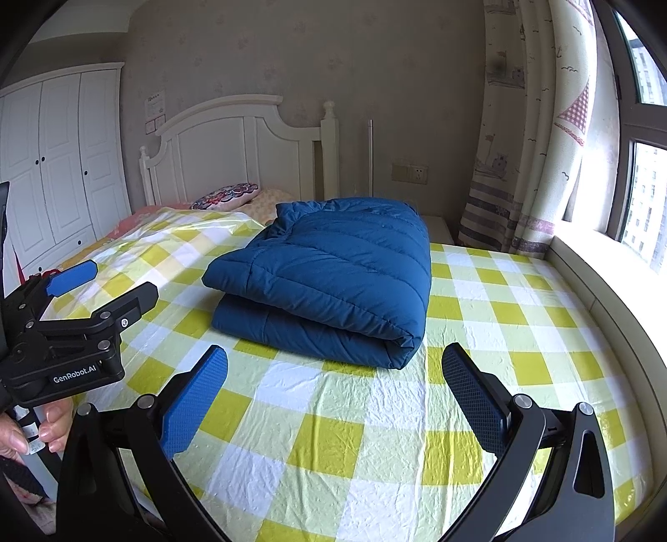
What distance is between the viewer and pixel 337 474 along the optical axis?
161mm

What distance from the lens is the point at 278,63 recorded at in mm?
943

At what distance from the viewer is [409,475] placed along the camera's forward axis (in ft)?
0.511

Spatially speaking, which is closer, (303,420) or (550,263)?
(303,420)

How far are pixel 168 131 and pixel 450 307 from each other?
1822 millimetres

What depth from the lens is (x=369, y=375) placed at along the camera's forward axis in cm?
25.3

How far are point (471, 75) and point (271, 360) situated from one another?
1.262 meters

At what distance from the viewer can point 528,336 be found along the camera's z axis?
27.5 centimetres

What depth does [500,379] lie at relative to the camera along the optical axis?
0.742 ft

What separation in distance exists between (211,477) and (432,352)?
0.863 ft

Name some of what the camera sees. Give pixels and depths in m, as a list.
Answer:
- bed (480, 334): 0.292 m
- folded jacket (329, 275): 0.243 m

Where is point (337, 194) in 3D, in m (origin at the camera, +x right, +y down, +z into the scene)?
(0.010, -0.384, 1.175)

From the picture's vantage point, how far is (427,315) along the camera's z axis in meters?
0.333

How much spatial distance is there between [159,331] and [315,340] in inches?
9.46

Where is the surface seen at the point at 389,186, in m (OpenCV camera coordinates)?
(0.253, -0.412, 1.125)

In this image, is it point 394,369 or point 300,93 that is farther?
point 300,93

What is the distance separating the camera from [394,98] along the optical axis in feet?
3.000

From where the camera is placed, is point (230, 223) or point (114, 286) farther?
point (230, 223)
